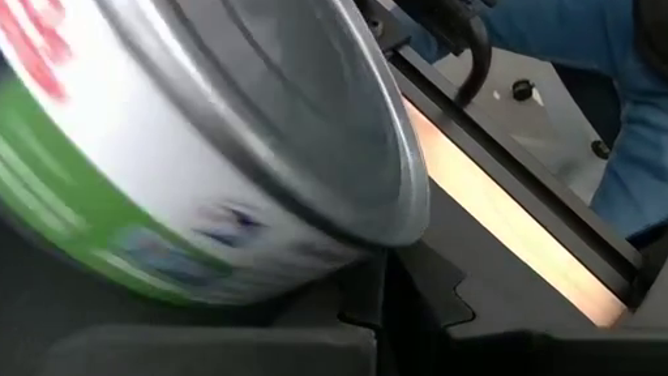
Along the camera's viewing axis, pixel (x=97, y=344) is 35 mm out.
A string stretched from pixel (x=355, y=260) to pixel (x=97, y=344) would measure 50 mm.
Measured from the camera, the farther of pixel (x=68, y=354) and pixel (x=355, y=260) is pixel (x=355, y=260).
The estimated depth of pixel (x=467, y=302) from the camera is 66 mm.
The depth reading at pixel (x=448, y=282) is 73 mm.
